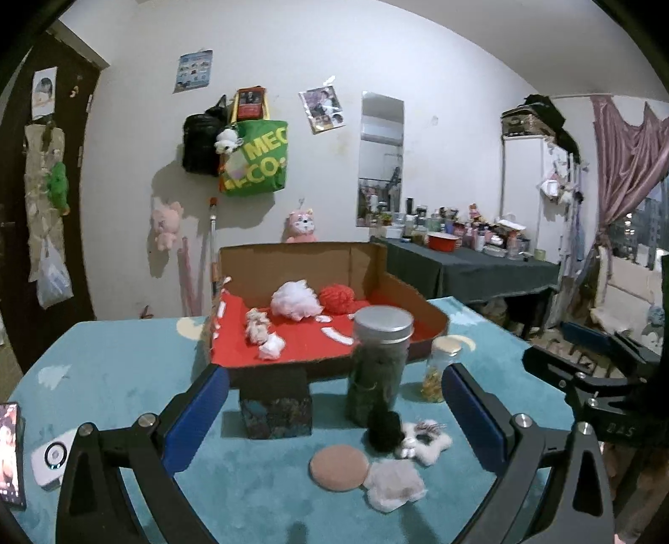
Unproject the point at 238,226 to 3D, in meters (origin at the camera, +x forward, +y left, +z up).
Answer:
(1.334, 0.521, 0.256)

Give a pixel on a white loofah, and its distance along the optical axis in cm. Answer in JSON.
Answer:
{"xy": [296, 300], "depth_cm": 47.2}

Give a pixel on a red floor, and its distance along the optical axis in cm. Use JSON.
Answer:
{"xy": [317, 343], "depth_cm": 41.5}

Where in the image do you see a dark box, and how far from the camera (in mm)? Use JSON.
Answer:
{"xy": [276, 406], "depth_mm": 210}

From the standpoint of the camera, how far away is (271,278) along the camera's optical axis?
53.5cm

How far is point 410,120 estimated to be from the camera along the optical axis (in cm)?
144.7

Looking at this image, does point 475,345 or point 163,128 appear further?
point 163,128

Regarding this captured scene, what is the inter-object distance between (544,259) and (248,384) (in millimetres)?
1955

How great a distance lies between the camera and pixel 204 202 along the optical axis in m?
1.240

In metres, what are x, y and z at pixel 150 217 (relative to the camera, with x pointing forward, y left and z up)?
(1.157, 1.025, 0.326)

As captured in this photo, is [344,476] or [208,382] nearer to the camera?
[208,382]

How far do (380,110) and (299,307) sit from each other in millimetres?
1457

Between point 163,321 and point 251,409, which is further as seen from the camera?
point 163,321

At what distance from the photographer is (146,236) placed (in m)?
1.175

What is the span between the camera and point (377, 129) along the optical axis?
1407 mm

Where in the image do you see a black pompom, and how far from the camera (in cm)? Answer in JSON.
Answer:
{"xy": [385, 429], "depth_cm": 21.3}

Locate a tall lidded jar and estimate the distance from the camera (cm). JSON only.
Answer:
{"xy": [383, 370], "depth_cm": 22.7}

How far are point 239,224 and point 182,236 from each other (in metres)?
0.336

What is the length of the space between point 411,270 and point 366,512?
1.070m

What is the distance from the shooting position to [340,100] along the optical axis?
1296mm

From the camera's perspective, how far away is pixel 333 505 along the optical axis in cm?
15.1

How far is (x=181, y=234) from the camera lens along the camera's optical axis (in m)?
1.241

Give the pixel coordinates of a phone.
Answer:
(7, 455)
